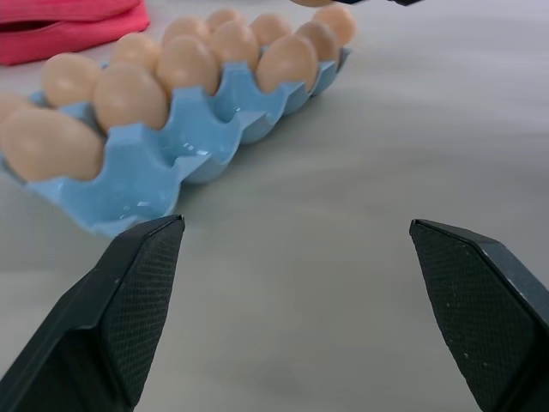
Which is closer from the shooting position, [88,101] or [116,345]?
[116,345]

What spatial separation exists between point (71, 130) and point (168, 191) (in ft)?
0.211

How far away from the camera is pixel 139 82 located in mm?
198

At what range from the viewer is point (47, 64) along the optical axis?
0.204 m

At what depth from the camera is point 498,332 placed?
64mm

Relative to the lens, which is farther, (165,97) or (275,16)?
(275,16)

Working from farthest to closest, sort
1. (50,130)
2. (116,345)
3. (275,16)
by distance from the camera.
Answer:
(275,16)
(50,130)
(116,345)

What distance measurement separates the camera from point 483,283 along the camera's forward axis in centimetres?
6.9

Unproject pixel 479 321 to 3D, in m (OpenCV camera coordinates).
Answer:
(0.043, 0.024, 0.070)

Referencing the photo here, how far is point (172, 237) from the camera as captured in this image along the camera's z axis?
0.093 meters

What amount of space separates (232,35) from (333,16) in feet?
0.429

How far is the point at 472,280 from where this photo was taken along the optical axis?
7.3 centimetres

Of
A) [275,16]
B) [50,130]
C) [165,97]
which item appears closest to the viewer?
[50,130]

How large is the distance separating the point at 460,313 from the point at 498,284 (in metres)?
0.016

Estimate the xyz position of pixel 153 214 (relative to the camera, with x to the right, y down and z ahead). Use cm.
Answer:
(-6.2, 0.4, 17.5)

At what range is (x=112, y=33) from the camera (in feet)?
1.288

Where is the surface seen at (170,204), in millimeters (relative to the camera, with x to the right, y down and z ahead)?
(-53, -1, 172)

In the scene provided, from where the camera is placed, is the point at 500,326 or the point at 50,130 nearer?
the point at 500,326

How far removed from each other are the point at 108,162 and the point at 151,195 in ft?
0.097

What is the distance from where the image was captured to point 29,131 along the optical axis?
178 mm

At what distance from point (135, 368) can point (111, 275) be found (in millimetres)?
21

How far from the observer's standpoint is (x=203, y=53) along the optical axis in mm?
214

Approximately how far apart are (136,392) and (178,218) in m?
0.048
